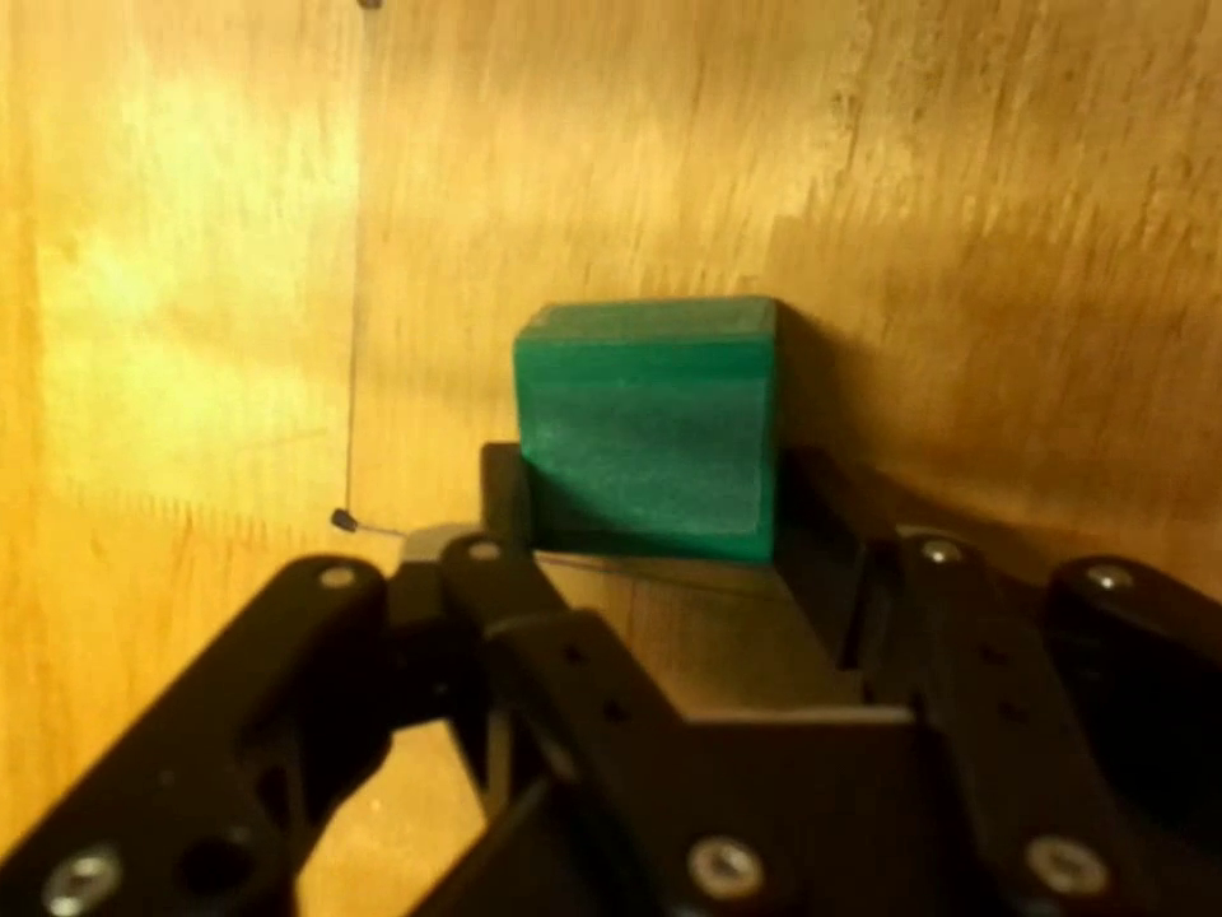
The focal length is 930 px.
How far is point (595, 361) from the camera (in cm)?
15.1
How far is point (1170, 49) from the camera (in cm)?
14.8
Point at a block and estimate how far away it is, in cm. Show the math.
Position in the image: (644, 373)
Edges: (519, 429), (773, 429)
Span in pixels = 773 − 519 = 254 px
True span ≈ 4.1 cm
Distance = focal length × true span ÷ span in pixels = 930 × 4.1 ÷ 254 = 15.0 cm
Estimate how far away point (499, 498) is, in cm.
14.5
